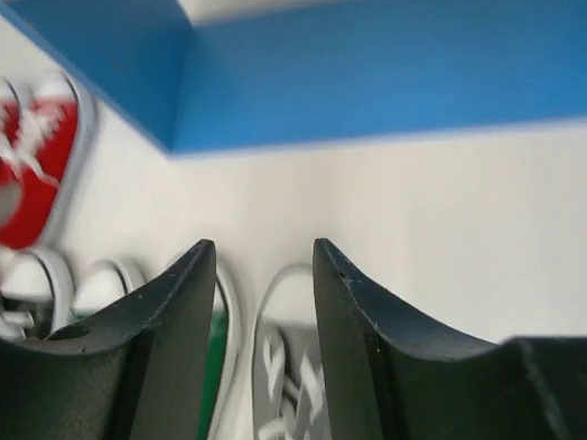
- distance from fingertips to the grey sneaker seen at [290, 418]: 228 millimetres
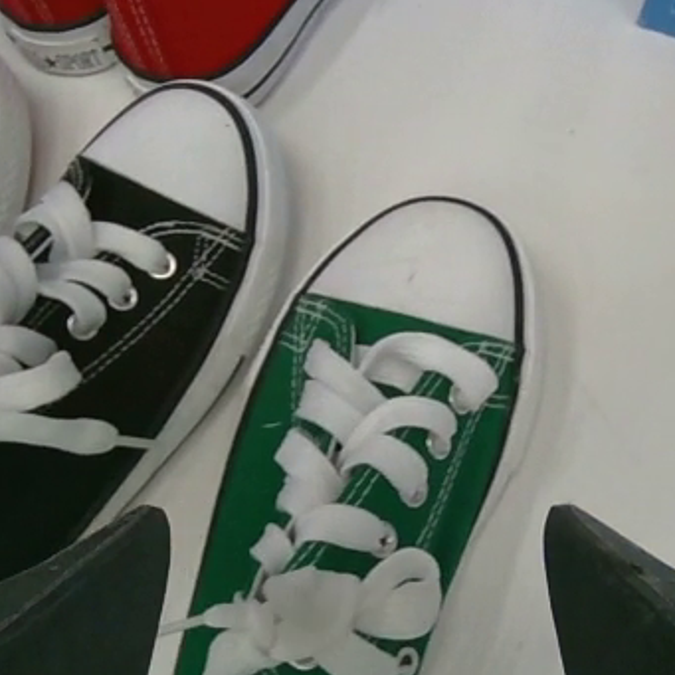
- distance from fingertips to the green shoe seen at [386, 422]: 62 millimetres
